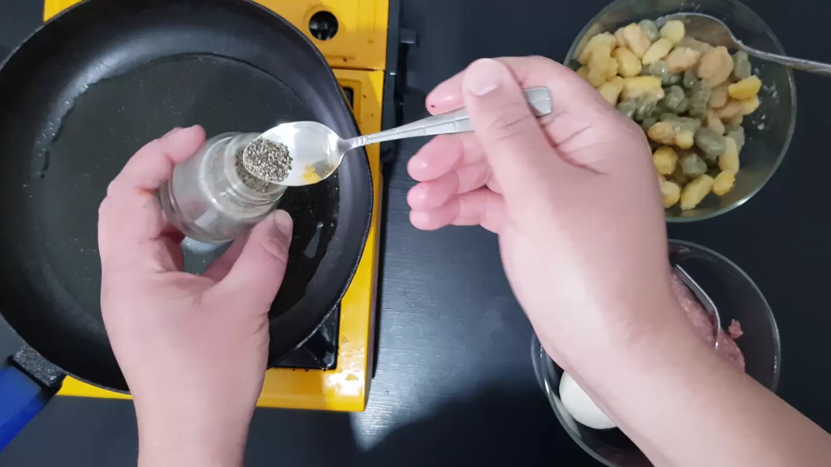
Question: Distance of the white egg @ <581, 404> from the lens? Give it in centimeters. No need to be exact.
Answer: I'd estimate 41 cm.

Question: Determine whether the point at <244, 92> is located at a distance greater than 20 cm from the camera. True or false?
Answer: True

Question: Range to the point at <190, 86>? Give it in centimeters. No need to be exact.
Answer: The depth is 39 cm.

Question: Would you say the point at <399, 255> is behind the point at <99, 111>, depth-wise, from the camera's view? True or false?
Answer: True

